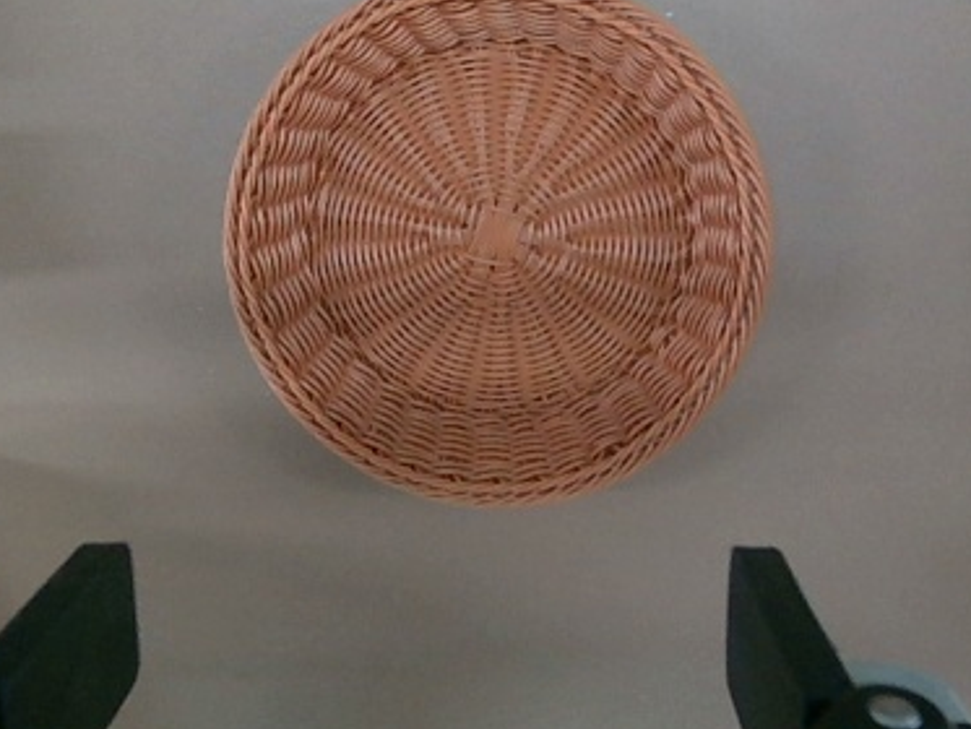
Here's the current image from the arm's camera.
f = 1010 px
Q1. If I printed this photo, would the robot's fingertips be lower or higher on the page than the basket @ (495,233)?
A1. lower

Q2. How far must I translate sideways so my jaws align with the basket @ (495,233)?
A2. right by 4 mm

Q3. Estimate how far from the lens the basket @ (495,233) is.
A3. 581 mm

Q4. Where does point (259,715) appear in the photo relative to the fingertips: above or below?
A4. below

